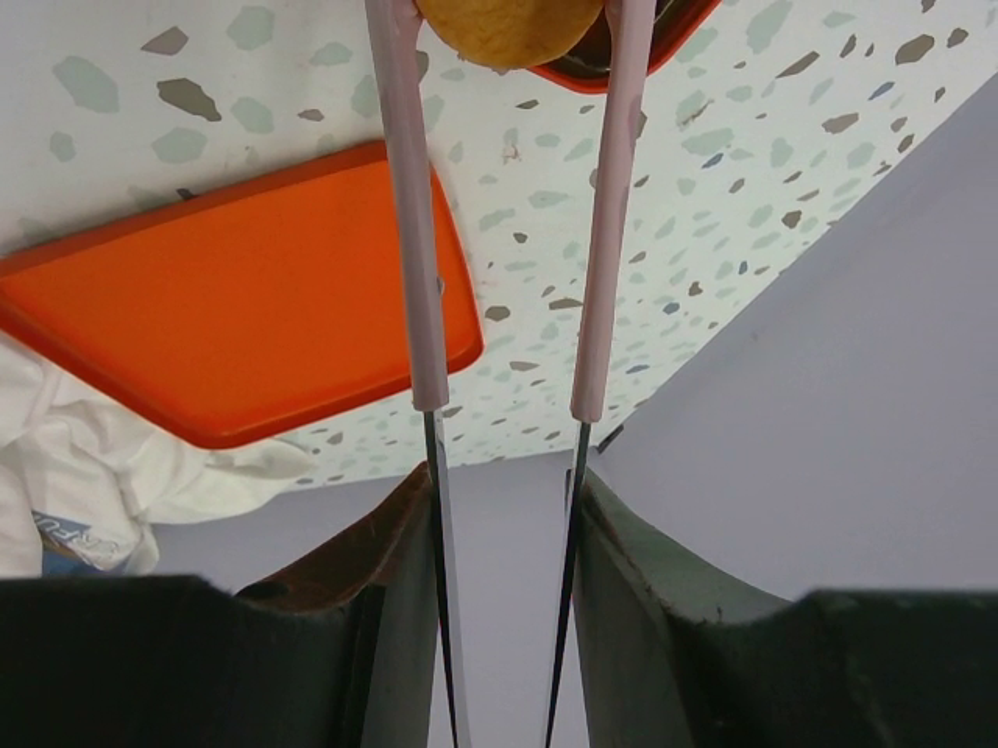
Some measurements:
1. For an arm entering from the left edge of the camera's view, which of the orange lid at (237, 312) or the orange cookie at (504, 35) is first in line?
the orange lid
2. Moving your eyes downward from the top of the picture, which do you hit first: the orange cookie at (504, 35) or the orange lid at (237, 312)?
the orange cookie
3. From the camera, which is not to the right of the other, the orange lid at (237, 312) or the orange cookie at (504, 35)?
the orange lid
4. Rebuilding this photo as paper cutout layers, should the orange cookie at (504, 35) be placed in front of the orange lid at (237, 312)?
yes
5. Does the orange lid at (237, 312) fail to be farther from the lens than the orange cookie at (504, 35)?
no
